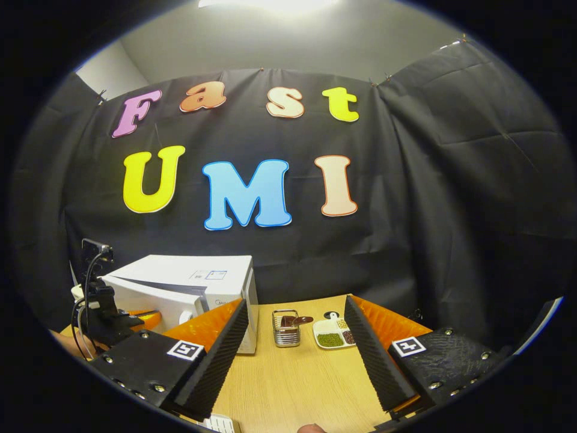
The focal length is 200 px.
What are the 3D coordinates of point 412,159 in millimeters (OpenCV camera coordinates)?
(599, -321, 754)

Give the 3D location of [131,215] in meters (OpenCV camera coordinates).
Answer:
(-0.692, -0.010, 0.637)

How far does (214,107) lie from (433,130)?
1025mm

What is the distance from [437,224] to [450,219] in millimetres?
71

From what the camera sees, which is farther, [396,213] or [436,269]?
[396,213]

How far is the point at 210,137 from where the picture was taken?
0.723 metres

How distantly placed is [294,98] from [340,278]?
1004mm

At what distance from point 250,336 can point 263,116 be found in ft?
3.074

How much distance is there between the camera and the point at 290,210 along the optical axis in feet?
2.528

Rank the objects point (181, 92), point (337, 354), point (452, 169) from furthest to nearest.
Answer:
point (181, 92) > point (452, 169) > point (337, 354)

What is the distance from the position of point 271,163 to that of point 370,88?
0.923 m

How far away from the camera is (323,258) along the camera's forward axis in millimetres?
777

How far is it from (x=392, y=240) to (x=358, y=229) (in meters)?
0.188

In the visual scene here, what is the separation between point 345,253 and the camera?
78.9 cm

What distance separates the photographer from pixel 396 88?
2.426 ft

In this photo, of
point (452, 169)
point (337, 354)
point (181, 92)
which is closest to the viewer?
point (337, 354)

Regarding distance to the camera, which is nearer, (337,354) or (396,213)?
(337,354)

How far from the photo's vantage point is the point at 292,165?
0.783 meters

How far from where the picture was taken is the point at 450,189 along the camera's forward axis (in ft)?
1.912

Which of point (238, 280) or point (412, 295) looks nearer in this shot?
point (238, 280)

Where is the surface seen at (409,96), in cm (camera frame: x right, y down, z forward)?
(63.2, -73.0, 67.4)

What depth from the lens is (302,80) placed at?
32.47 inches

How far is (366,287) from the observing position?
30.83 inches
